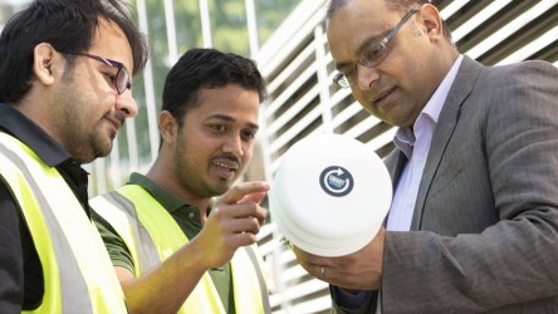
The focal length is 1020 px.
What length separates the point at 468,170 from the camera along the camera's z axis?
231 cm

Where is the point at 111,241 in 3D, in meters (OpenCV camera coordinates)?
(-0.49, 0.25, 2.96)

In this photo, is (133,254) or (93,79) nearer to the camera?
(93,79)

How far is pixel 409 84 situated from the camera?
2655 mm

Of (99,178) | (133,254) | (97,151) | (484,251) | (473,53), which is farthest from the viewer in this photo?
(99,178)

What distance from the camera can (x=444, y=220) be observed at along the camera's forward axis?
232 cm

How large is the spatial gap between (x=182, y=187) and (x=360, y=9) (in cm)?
105

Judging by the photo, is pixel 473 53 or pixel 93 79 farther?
pixel 473 53

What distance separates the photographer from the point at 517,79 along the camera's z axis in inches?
91.0

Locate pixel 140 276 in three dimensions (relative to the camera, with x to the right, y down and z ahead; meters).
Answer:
(-0.38, 0.32, 2.75)

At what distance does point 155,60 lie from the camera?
31.4ft

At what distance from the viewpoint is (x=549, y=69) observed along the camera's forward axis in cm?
231

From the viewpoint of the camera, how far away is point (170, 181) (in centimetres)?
346

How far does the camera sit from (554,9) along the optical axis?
10.4 ft

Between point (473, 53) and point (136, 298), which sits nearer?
point (136, 298)

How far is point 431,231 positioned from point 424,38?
2.13 feet

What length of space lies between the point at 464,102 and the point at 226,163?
1178 mm

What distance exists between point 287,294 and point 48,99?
152 inches

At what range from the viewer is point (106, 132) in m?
2.56

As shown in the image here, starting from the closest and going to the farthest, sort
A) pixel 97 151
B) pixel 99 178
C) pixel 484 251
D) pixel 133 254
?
1. pixel 484 251
2. pixel 97 151
3. pixel 133 254
4. pixel 99 178

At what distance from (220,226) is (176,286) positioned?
0.74ft

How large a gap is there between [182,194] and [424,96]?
109cm

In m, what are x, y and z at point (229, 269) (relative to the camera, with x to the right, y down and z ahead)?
(-0.16, 0.36, 3.27)
